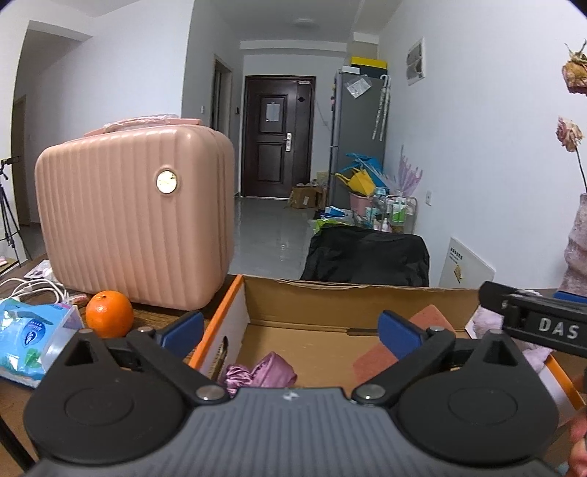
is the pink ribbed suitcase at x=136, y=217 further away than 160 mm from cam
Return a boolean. true
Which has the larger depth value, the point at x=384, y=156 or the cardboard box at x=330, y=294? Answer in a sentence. As for the point at x=384, y=156 and the cardboard box at x=330, y=294, the farther away is the point at x=384, y=156.
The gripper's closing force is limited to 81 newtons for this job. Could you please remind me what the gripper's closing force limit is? The closing force limit is 81 newtons.
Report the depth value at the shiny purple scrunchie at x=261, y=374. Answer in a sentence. The camera's distance to the shiny purple scrunchie at x=261, y=374 comes out to 187 mm.
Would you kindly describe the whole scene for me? An open box holding a purple fabric item and a reddish-brown object sits on a table, with a black gripper in the foreground. To its left are a pink suitcase, an orange round object and a blue packet. Behind them is a room with white walls, a grey floor and a dark door at the far end.
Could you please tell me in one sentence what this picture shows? A black gripper is held in front of an open box with a few items in it, with a suitcase beside it and a room and dark door behind.
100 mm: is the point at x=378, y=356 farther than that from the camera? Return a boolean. true
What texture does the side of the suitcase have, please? Vertical ribs
